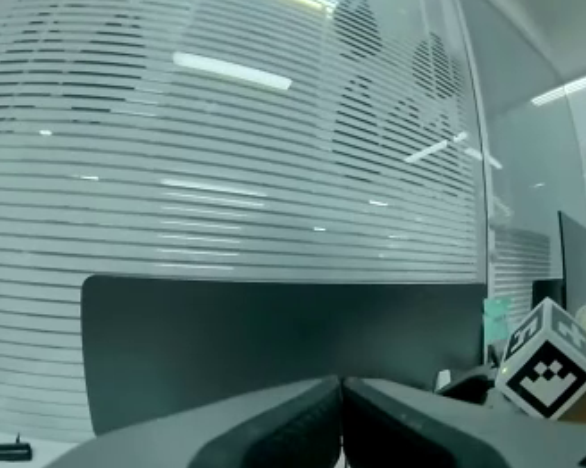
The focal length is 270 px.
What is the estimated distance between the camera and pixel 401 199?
58.5cm

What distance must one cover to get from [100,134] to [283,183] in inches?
12.60

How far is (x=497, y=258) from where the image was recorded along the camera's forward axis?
0.652 metres

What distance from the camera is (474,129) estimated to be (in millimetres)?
698

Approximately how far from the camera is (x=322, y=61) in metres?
0.564

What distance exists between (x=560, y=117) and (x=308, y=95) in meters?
1.605

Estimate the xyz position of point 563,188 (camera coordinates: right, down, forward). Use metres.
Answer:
(1.307, -0.250, 0.928)

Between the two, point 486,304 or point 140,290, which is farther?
point 486,304

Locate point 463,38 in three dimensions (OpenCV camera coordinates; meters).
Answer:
(0.584, -0.724, 0.737)

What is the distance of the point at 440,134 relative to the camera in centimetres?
66.5

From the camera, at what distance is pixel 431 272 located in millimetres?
589

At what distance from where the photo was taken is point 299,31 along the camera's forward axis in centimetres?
55.3

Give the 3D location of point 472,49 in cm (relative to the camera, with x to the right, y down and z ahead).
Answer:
(62.0, -68.8, 74.1)

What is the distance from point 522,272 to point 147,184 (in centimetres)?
105.3

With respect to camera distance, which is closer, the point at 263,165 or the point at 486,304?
the point at 263,165

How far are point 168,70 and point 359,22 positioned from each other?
526mm

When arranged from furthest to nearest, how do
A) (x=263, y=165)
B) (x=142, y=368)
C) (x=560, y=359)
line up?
(x=263, y=165) > (x=142, y=368) > (x=560, y=359)

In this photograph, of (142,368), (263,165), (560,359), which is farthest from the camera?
(263,165)

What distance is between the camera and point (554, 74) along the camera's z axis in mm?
1135

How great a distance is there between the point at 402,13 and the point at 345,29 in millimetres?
297

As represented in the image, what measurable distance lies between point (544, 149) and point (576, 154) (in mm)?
599

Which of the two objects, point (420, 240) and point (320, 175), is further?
point (420, 240)

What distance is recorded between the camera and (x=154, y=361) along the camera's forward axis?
326mm
